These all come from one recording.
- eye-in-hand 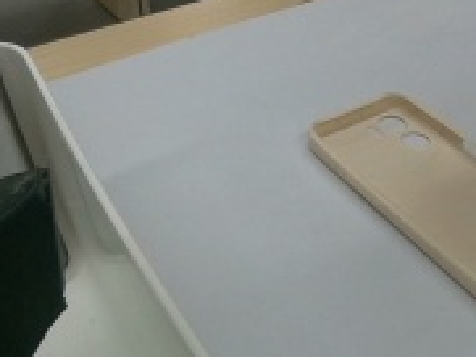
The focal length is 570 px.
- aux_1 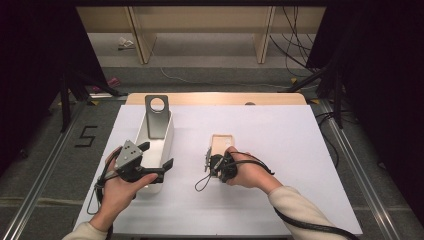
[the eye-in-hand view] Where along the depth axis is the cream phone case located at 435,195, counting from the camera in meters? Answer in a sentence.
The cream phone case located at 435,195 sits about 0.319 meters away.
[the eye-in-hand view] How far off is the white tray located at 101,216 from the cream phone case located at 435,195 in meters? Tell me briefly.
Roughly 0.206 meters in a straight line.
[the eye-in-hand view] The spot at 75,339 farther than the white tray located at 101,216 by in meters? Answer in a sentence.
It's 0.067 meters deeper.
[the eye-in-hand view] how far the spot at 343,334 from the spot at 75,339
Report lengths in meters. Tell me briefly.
About 0.116 meters.
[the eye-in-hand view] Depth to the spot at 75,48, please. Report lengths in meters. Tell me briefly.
Depth: 0.500 meters.
